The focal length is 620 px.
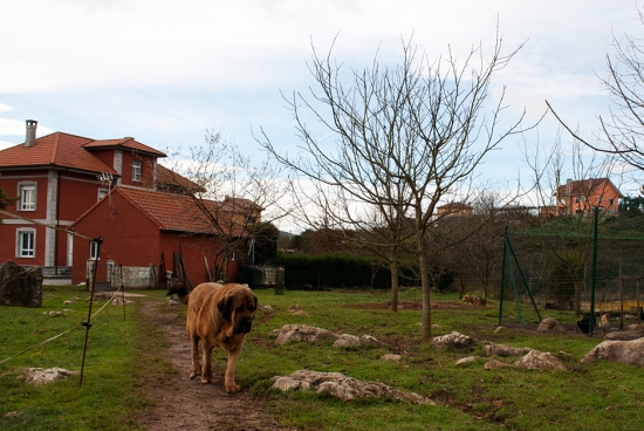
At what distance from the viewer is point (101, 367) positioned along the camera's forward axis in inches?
349

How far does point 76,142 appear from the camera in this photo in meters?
48.8

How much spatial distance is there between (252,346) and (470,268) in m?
20.7

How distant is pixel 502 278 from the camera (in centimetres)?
1583

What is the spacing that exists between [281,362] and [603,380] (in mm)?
4759

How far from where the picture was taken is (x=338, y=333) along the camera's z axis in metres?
13.8

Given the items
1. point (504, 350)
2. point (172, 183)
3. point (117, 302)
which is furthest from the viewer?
point (172, 183)

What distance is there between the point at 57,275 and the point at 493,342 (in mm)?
32807

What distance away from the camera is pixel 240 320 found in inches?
289

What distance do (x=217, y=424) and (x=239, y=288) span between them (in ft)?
5.65

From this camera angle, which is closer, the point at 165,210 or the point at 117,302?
the point at 117,302

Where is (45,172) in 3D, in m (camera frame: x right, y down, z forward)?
(-19.34, -2.98, 43.57)

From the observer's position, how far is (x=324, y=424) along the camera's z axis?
243 inches

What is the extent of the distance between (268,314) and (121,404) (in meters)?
11.0

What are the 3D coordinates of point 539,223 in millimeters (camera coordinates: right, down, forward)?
(7960, 280, 22538)

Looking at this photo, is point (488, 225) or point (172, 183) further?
point (172, 183)

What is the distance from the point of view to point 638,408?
23.1 ft

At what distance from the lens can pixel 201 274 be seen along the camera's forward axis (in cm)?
3649

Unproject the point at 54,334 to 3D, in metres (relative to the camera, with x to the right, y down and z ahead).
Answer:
(-5.43, 2.41, 12.65)

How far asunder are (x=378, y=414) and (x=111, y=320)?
438 inches

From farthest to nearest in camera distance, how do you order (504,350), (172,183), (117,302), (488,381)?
(172,183), (117,302), (504,350), (488,381)

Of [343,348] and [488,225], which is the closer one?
[343,348]

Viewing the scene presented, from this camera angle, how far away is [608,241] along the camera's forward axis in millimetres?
19485
